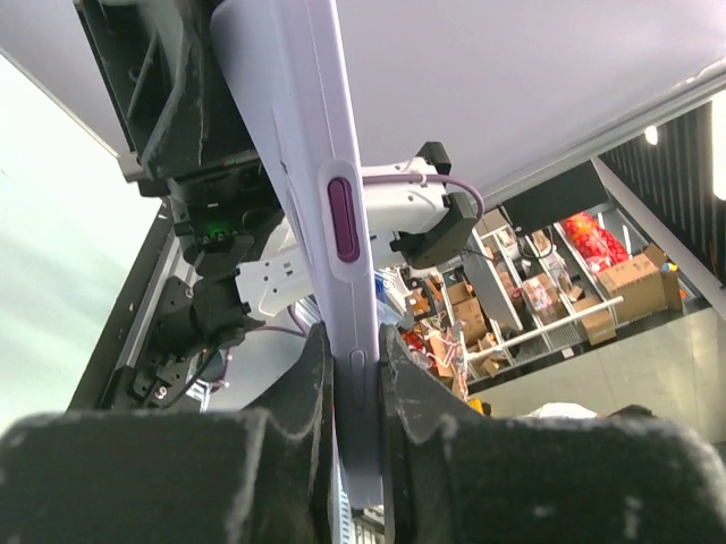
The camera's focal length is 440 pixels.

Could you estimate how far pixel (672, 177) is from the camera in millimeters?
3927 millimeters
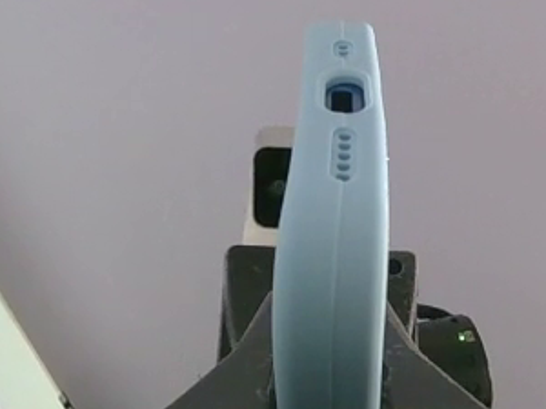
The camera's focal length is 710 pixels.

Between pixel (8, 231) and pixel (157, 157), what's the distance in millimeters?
195 millimeters
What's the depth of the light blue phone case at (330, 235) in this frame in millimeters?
81 millimeters
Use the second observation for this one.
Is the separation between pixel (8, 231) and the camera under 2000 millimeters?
yes
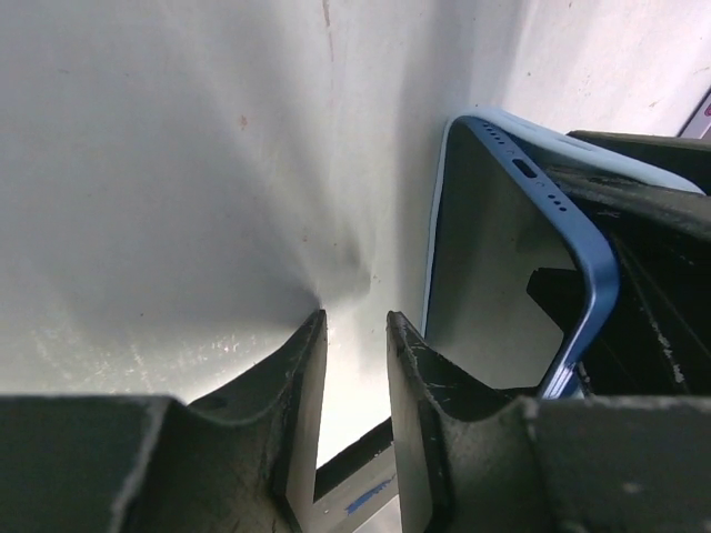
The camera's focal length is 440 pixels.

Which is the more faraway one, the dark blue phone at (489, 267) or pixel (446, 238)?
pixel (446, 238)
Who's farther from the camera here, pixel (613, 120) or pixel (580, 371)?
pixel (613, 120)
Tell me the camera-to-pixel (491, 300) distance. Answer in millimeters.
136 millimeters
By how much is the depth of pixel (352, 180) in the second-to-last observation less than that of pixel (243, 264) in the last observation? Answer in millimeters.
32 millimeters
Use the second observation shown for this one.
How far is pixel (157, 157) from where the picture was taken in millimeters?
807 millimeters
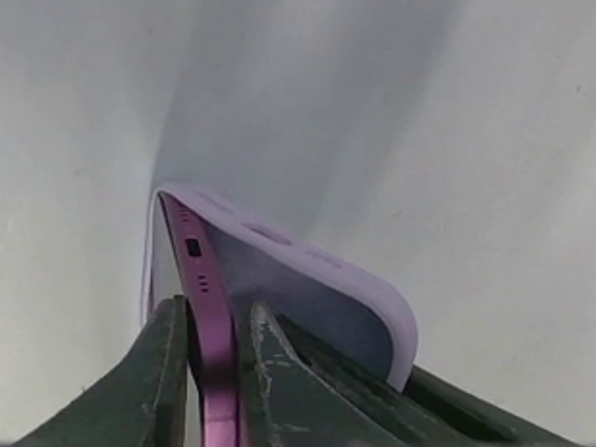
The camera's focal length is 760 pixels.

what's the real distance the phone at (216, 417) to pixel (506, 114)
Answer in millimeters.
128 millimeters
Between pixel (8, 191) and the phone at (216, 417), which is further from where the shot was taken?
pixel (8, 191)
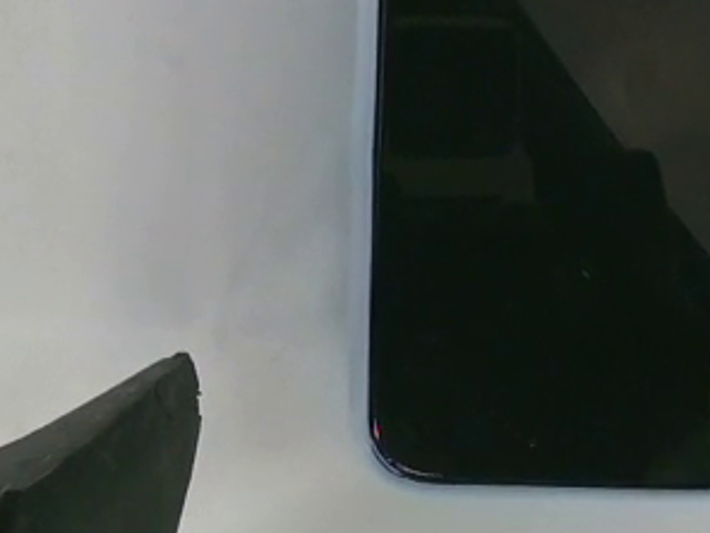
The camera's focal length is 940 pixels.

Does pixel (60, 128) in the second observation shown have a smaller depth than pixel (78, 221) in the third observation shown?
no
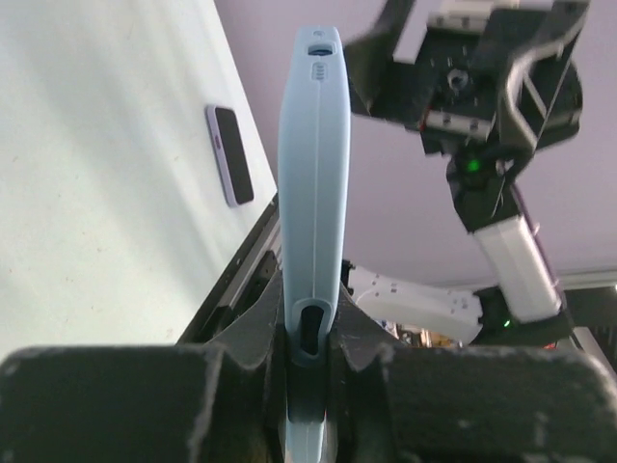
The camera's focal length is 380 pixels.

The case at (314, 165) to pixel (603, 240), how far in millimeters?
930 millimeters
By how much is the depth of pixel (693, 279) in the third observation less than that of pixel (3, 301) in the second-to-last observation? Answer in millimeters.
73 millimeters
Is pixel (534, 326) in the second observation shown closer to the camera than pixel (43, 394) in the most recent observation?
no
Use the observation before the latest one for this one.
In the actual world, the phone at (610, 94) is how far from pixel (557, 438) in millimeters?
58 millimeters
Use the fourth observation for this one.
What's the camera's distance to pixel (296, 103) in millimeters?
192 millimeters
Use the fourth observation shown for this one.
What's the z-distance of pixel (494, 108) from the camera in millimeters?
216 millimeters
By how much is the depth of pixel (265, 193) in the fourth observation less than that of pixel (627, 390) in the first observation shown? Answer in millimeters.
3948 millimeters
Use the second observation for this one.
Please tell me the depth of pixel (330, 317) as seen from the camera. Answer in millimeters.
79 millimeters
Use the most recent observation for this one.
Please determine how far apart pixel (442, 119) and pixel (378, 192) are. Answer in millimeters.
515 millimeters
